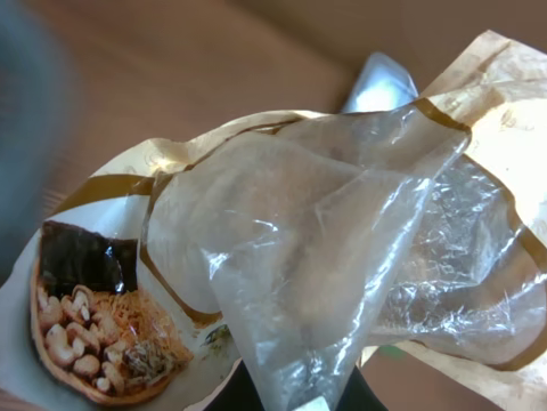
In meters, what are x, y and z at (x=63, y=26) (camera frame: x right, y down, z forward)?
(-0.273, -0.233, 0.499)

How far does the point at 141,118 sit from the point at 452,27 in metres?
0.452

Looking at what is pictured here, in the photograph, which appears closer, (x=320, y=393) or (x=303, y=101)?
(x=320, y=393)

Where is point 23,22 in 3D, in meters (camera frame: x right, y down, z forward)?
(-0.312, -0.229, 0.482)

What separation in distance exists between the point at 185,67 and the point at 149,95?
7.0 cm

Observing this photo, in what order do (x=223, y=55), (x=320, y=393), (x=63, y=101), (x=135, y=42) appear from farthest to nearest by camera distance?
(x=223, y=55) > (x=135, y=42) > (x=63, y=101) > (x=320, y=393)

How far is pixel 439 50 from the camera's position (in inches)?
21.67

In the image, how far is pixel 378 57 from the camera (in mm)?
589

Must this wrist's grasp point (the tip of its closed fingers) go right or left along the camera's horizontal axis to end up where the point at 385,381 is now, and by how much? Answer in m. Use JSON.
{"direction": "right", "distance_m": 0.163}

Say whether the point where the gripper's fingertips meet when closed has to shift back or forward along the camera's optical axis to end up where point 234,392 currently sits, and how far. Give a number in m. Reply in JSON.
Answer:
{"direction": "back", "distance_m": 0.035}

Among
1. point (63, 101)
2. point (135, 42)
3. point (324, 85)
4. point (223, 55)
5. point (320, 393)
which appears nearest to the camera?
point (320, 393)

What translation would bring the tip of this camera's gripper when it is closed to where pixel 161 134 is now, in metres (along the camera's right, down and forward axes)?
(-0.156, -0.130, 0.415)

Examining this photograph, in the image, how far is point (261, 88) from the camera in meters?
0.584

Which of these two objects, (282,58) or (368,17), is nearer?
(368,17)

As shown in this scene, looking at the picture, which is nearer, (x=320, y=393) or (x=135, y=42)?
(x=320, y=393)

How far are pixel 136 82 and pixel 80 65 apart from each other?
0.068 m

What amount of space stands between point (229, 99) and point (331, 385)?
0.538 metres

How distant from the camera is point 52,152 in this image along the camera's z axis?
1.504 ft

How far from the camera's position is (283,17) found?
0.610 m

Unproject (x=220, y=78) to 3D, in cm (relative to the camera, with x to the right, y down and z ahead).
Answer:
(-7.9, -19.1, 56.3)

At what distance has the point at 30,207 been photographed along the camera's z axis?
427mm

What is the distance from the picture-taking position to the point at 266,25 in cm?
61.5

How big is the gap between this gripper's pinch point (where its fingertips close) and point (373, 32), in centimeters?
58.0

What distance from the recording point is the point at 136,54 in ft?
1.722

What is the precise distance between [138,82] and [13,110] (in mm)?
148

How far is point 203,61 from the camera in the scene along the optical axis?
1.836 ft

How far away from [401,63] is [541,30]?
0.197 m
